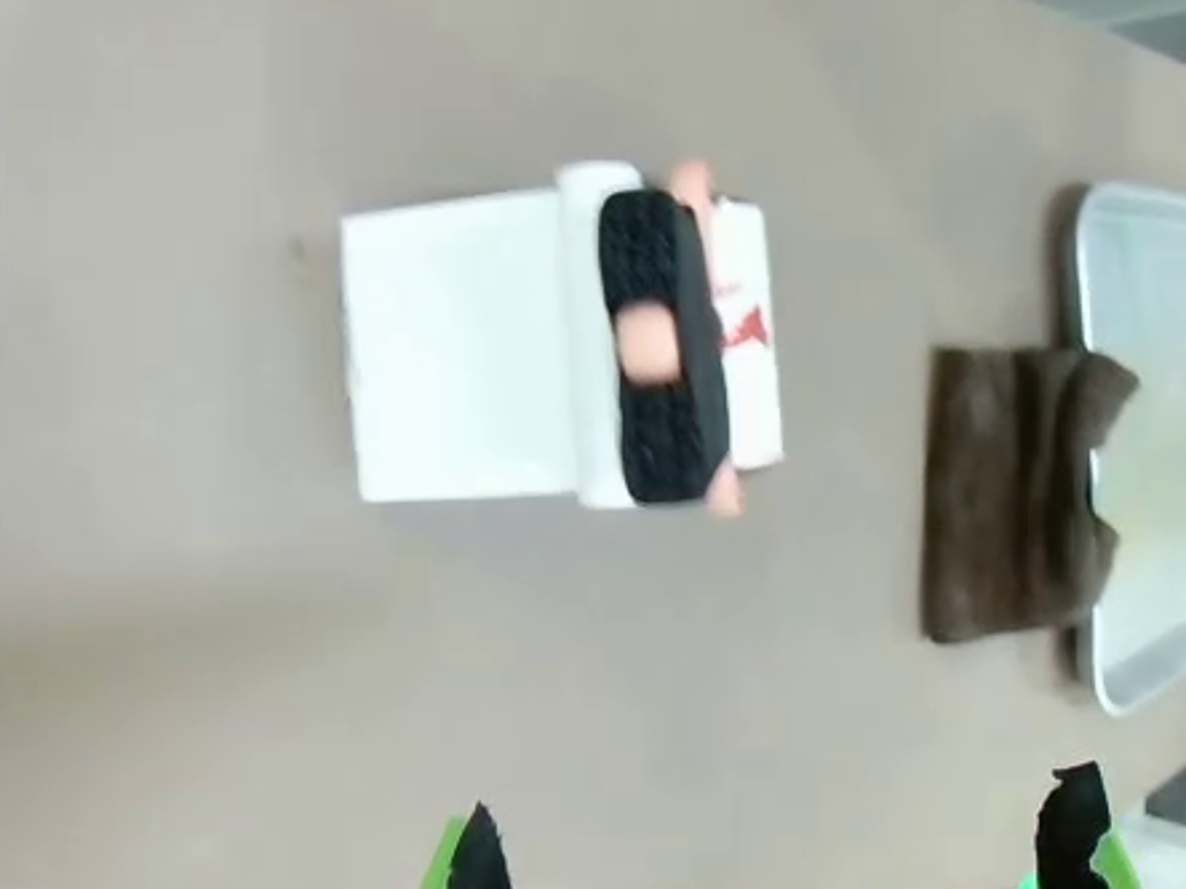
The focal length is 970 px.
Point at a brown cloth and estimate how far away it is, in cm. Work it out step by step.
Pixel: (1019, 548)
Endpoints: (1018, 628), (1036, 351)
Span in pixels = √((1036 - 1018)² + (628 - 351)²) = 278 px
Physical span ≈ 16.1 cm
Distance from the camera = focal length · physical span / span in pixels = 970 · 16.1 / 278 = 56.2 cm
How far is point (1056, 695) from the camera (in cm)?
60.8
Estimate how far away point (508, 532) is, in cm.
37.6
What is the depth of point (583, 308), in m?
0.295
